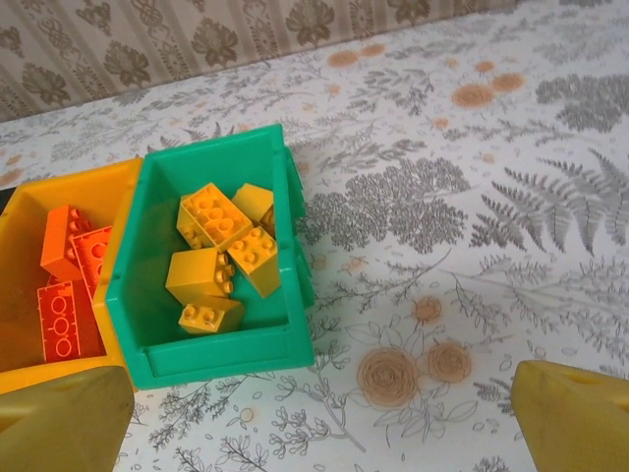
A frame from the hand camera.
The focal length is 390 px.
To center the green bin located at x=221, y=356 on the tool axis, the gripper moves 2 inches to the left and 4 inches down.
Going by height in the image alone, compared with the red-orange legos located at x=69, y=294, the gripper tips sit lower.
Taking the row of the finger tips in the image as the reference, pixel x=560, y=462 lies below it.
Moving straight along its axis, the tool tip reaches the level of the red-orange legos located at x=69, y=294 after 7 inches.
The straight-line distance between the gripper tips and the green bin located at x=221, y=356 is 7 inches.
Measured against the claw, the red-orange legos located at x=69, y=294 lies left.
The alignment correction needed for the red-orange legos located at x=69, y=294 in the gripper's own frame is 8 inches to the left and 4 inches down.
